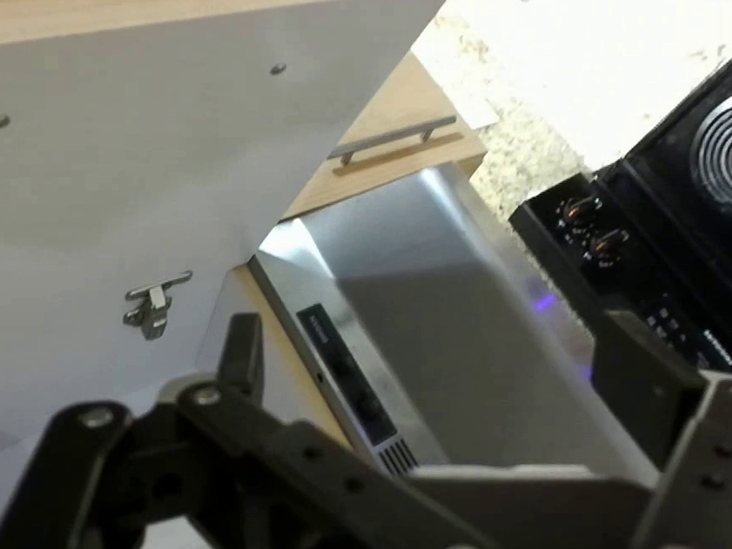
(1) The open door at (70,186) is how far from the camera?
1. 93 millimeters
2. 318 millimeters
3. 172 millimeters
Solution: 2
(2) Seen from the camera, which is farther off, the point at (246,452) or the point at (640,286)?
1. the point at (640,286)
2. the point at (246,452)
Solution: 1
(3) What's the distance to the point at (582,235) from the camera position?
1. 1128 millimeters
2. 366 millimeters
3. 643 millimeters
4. 209 millimeters
Solution: 1
(4) Is the point at (71,237) nearer the camera than the point at (326,303) is?
1. No
2. Yes
Solution: 2
(5) How far does the point at (584,441) lie from the point of view of this shot?
1. 520 millimeters
2. 1985 millimeters
3. 1016 millimeters
4. 3881 millimeters
Solution: 1
